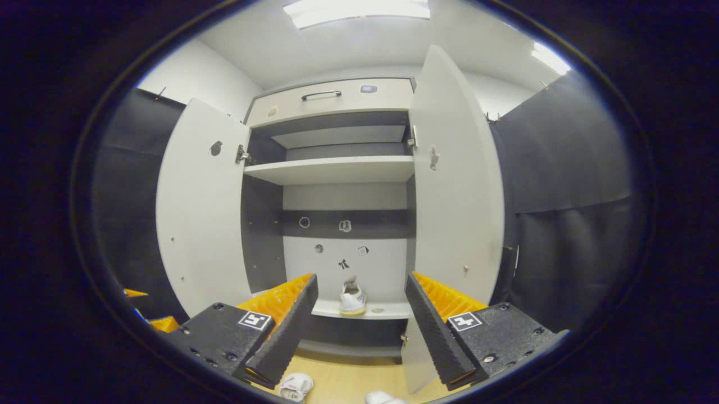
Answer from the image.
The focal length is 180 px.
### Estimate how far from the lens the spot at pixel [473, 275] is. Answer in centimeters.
Approx. 13.6 cm

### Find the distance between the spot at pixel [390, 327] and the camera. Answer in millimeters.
Approx. 547 mm

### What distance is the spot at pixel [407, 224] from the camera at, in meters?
Approx. 0.636 m

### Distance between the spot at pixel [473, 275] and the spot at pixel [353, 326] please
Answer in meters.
Approx. 0.648 m

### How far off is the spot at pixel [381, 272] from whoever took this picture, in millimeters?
Approx. 633 mm

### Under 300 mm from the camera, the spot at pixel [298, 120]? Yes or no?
No

